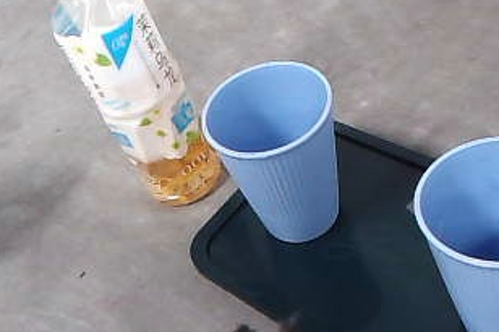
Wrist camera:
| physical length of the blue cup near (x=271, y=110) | 4.6in |
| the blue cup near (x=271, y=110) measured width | 2.8in |
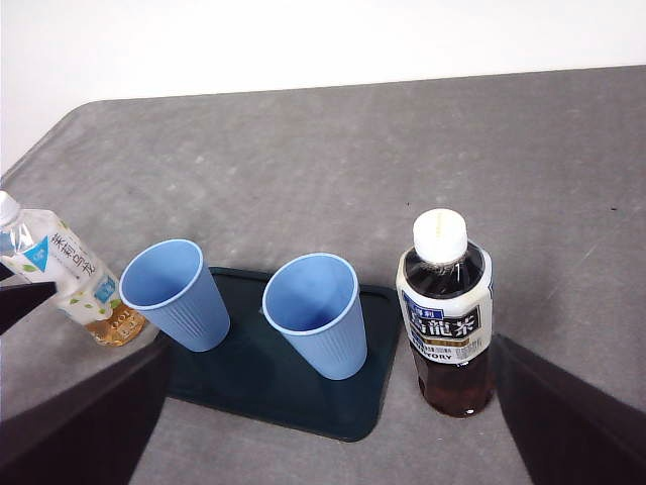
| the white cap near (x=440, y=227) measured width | 1.1in |
